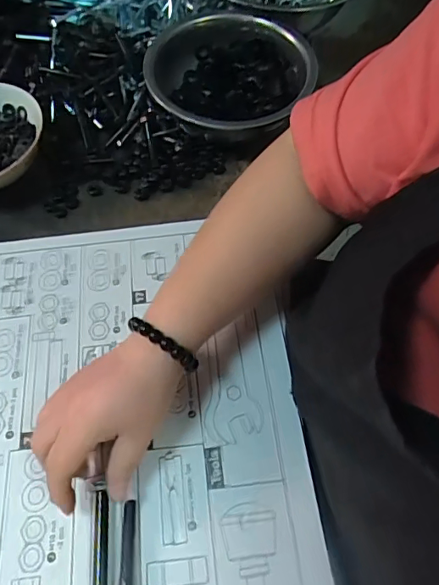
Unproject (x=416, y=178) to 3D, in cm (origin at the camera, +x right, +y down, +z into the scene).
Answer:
(10.7, -6.2, 26.7)

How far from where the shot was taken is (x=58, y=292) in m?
0.431

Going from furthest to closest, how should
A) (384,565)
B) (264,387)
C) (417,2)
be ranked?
(417,2), (264,387), (384,565)

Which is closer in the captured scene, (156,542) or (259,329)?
(156,542)

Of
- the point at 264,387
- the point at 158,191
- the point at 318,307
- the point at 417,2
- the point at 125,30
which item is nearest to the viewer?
the point at 318,307

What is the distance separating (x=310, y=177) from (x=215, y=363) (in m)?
0.163

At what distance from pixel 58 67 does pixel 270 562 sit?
0.530m

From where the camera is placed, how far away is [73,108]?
1.751 feet

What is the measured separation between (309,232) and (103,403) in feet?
0.612

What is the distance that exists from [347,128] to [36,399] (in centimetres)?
30.4

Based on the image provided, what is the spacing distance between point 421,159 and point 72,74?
42.9 centimetres

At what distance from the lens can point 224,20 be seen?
557 millimetres

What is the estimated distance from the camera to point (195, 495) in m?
0.357

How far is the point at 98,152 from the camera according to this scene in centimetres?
52.5

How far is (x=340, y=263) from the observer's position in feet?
1.102

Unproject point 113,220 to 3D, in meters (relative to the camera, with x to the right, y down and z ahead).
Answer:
(-0.109, -0.075, 0.497)

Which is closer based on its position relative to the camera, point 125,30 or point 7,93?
point 7,93

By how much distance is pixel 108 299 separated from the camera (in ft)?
1.401

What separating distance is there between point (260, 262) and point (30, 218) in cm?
27.1

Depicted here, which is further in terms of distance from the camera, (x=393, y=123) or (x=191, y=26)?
(x=191, y=26)

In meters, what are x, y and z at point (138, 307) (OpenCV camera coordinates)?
(-0.070, 0.012, 0.423)

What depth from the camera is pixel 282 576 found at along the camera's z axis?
33.5 cm

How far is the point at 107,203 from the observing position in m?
0.506
